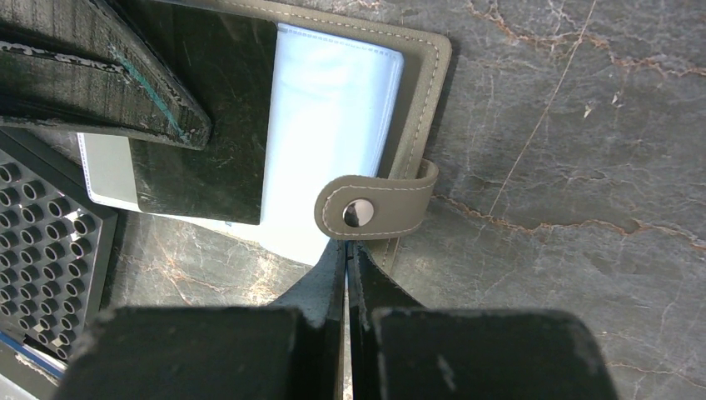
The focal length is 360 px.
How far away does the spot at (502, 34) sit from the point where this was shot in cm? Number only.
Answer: 11.1
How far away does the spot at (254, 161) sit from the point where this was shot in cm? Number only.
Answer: 14.9
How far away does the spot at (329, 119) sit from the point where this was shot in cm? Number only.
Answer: 13.4
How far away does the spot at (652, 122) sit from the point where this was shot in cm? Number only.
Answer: 10.7
